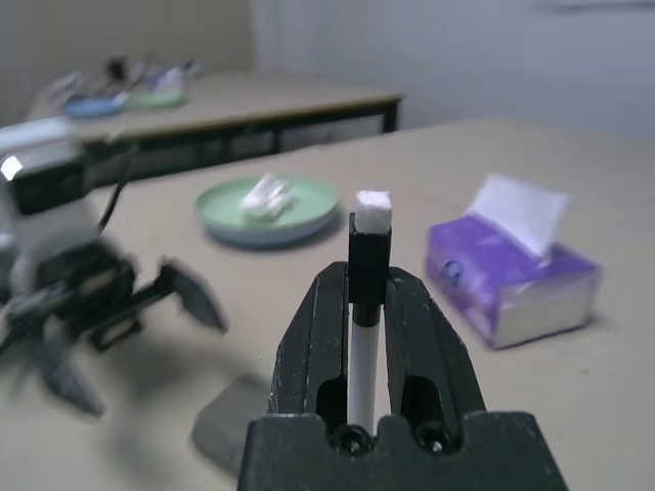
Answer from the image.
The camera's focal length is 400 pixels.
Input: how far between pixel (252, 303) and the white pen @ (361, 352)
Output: approximately 26.5 cm
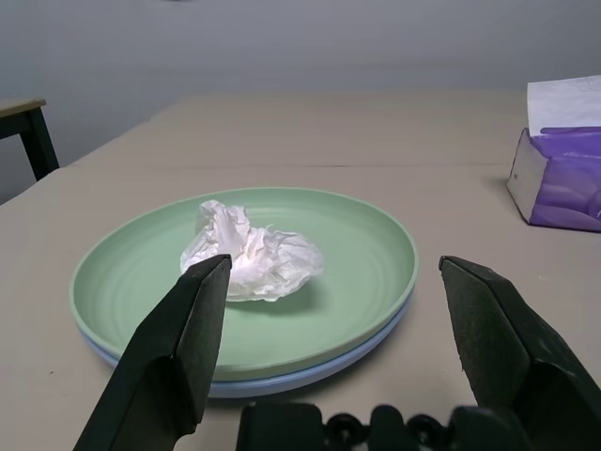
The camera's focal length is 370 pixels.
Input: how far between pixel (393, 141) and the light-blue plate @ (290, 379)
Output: approximately 44.8 cm
